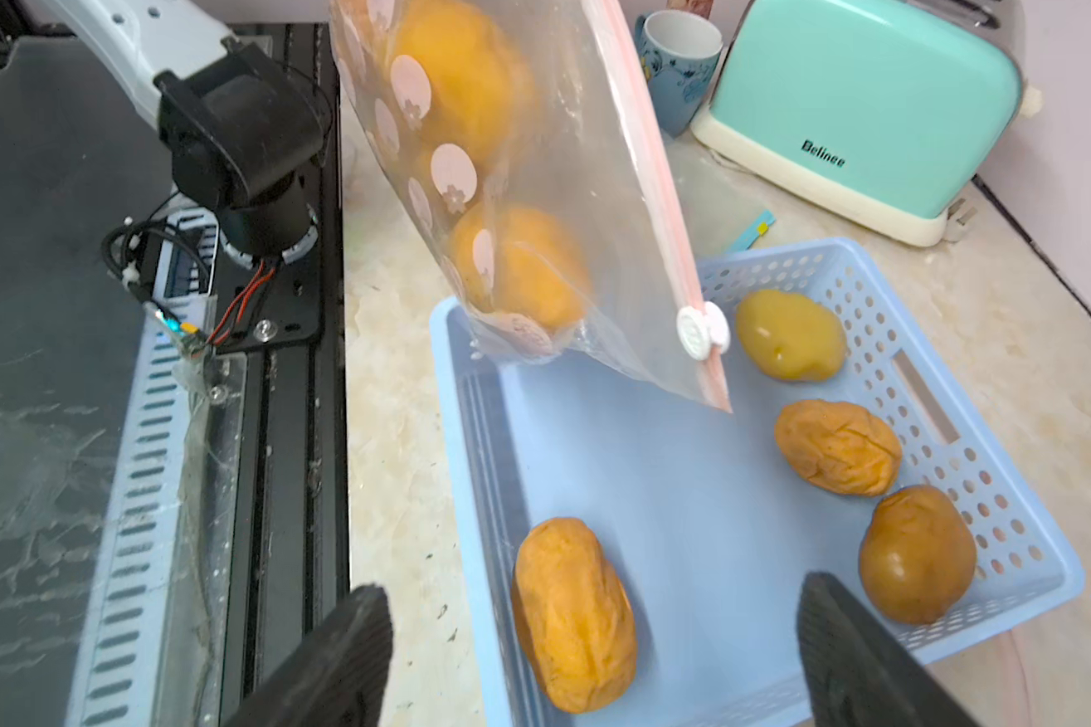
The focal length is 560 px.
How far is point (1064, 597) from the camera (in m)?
0.311
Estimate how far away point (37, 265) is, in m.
0.418
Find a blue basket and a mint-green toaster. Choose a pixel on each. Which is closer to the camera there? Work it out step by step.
Blue basket: at (567, 440), depth ≈ 40.5 cm
Mint-green toaster: at (866, 97), depth ≈ 49.9 cm
Compare the depths: 40.5 < 49.9
Closer: blue basket
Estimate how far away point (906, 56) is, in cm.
46.5
